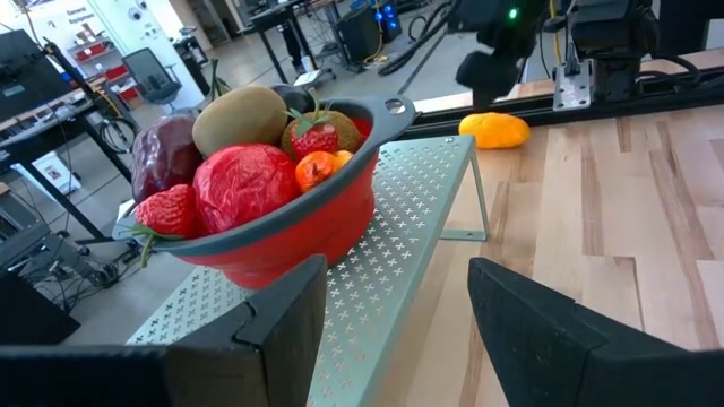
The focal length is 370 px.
Give me the range from the camera to point [157, 260].
Options: 411.4 in | 49.2 in | 202.7 in | 99.9 in
Answer: 99.9 in
Can you tell how far point [293, 366] is from the camera?
Options: 1.5 in | 2.9 in
Answer: 2.9 in
Which has the lower depth value, point [707, 41] or the red bowl near [338, 215]?
Options: the red bowl near [338, 215] | point [707, 41]
Answer: the red bowl near [338, 215]
Work out how far the kiwi near [241, 119] is from the camera's viewpoint.
Options: 9.9 in | 18.1 in | 33.3 in
Answer: 9.9 in
What's the distance from my viewpoint to point [543, 277]?
Options: 41.9 in | 8.3 in | 14.2 in | 24.4 in
Answer: 14.2 in
